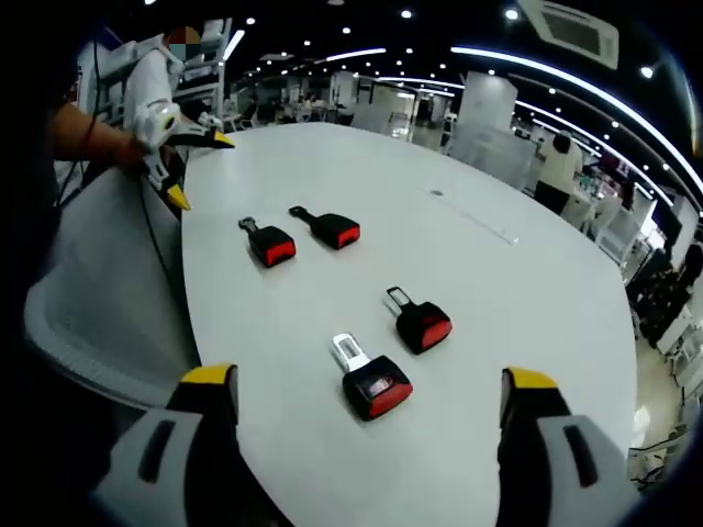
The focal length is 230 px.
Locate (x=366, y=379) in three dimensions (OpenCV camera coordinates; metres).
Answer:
(0.005, 0.093, 0.180)

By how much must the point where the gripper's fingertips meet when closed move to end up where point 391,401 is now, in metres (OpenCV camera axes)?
(0.022, 0.050, 0.046)

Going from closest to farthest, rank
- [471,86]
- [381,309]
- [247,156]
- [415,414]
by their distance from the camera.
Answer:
[415,414] → [381,309] → [247,156] → [471,86]

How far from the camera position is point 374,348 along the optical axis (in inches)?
9.01

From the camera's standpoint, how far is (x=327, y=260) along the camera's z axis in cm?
32.7

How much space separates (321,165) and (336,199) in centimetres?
27.5

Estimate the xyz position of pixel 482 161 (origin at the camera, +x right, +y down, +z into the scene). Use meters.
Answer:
(0.747, -0.653, 1.165)

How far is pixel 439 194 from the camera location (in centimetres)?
59.1

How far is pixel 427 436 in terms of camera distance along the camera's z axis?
0.16 m

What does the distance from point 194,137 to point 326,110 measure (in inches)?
209.34

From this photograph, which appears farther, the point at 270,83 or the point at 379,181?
the point at 270,83

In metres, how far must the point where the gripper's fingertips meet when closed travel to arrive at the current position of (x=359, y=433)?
0.09

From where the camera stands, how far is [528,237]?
485 millimetres

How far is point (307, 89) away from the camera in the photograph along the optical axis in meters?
4.59

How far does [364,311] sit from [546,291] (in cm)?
34.9

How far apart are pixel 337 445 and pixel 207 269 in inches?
11.15

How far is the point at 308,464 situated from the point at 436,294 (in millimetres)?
250

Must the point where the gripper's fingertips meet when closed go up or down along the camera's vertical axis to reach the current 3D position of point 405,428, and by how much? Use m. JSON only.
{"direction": "down", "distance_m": 0.079}

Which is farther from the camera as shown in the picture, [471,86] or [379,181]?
[471,86]

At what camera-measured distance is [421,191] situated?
585 millimetres

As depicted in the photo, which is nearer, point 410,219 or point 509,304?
point 509,304

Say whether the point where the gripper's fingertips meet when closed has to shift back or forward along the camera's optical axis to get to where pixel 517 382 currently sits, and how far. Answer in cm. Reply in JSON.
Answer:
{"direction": "back", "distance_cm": 4.9}

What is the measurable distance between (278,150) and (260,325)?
83.5 centimetres

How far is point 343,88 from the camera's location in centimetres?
452.1

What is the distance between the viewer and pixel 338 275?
1.005ft

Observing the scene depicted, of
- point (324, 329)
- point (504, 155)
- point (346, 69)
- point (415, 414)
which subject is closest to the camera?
point (415, 414)

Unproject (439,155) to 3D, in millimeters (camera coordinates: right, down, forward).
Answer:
(427, -609, 1087)
